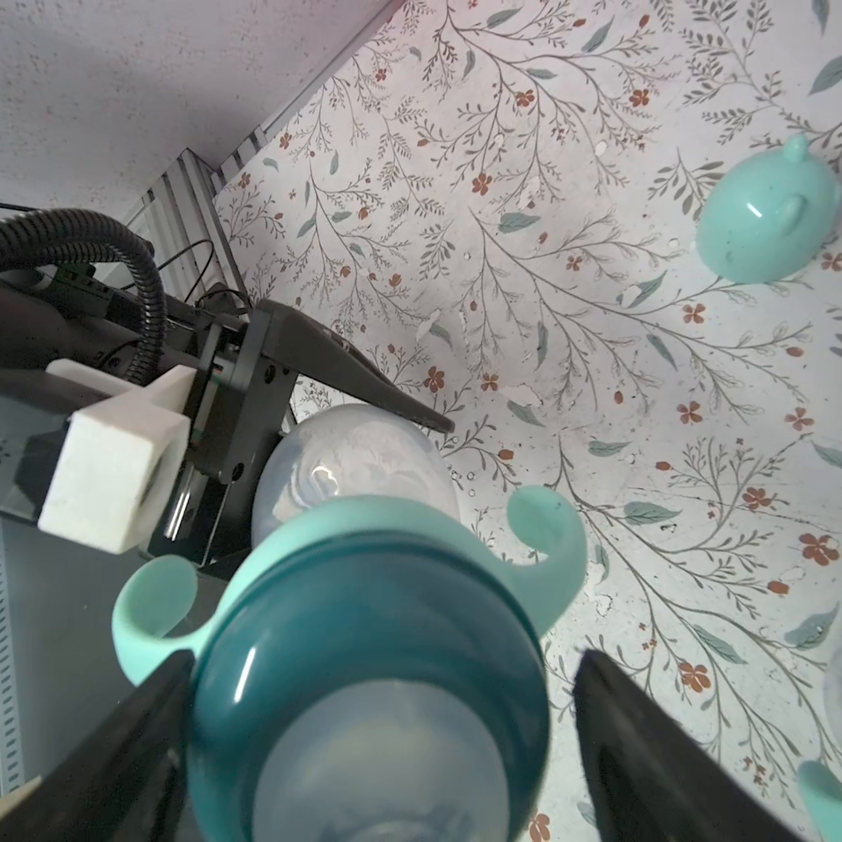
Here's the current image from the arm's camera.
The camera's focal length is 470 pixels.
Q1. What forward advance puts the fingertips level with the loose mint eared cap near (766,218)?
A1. roughly 0.22 metres

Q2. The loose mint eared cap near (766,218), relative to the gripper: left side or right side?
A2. right

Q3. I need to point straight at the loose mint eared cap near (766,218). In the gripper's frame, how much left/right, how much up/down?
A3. right 0.21 metres, up 0.06 metres

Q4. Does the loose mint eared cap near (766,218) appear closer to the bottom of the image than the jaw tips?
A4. no

